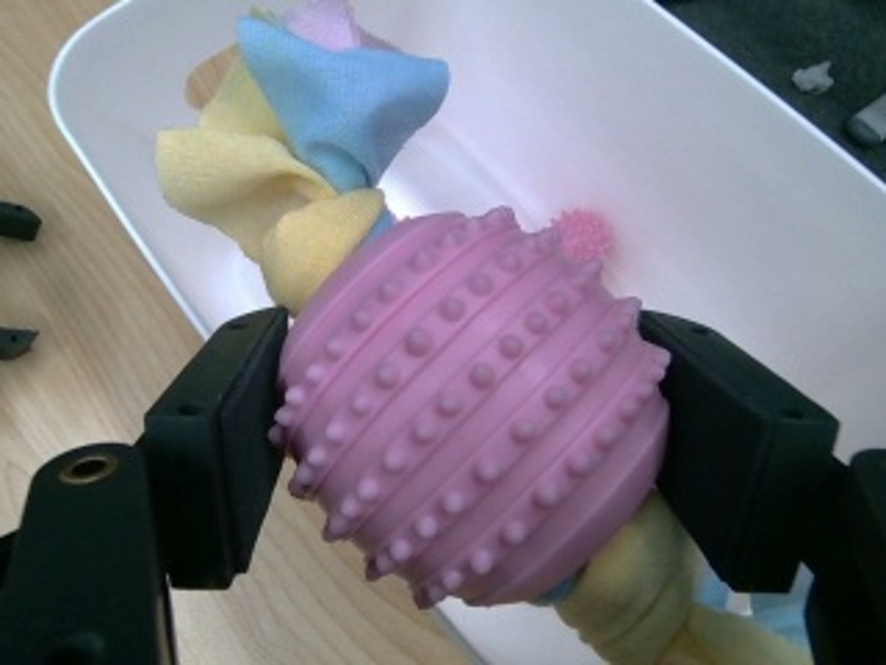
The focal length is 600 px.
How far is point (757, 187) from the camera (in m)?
0.212
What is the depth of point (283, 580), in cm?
27.6
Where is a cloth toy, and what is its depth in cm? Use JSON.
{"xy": [474, 411], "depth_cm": 7.4}
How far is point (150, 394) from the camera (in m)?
0.306
